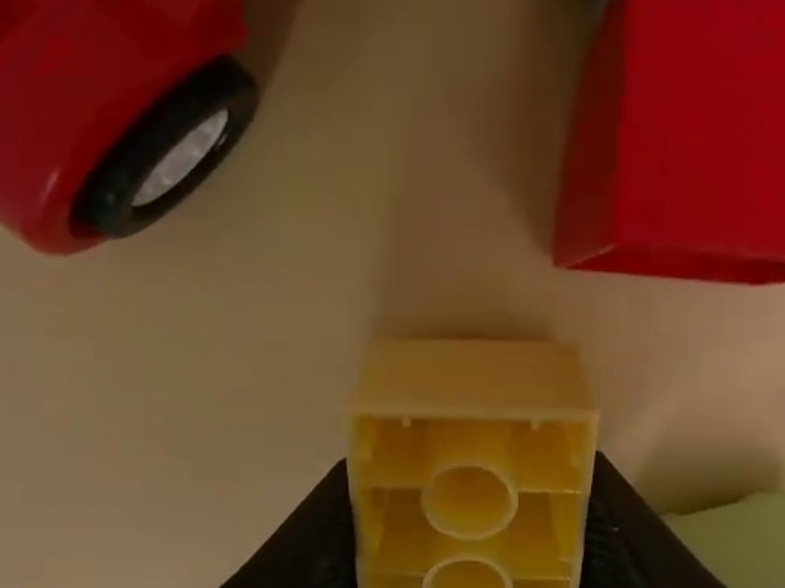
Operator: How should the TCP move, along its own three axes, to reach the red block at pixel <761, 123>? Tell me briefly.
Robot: Looks like 29 mm right, 60 mm up and 9 mm back.
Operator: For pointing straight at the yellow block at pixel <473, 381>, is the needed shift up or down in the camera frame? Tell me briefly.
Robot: Should be up.
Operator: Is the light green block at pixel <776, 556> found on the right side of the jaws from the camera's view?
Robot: yes
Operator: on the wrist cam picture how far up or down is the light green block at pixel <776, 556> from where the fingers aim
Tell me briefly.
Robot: Estimate: 6 mm down.
